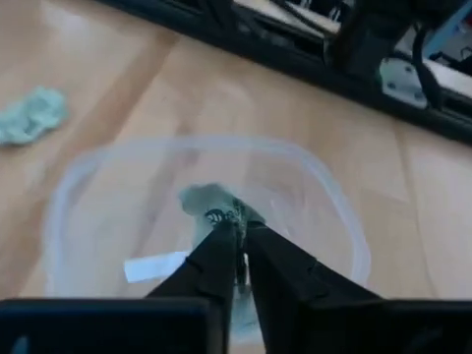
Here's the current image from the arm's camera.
Please say if the white strip at (155, 265) is on the left or right of the tool. -> Aligning the TCP with the white strip at (155, 265) requires a shift to the left.
what depth is the white strip at (155, 265) at -> In this image, the depth of the white strip at (155, 265) is roughly 6 in.
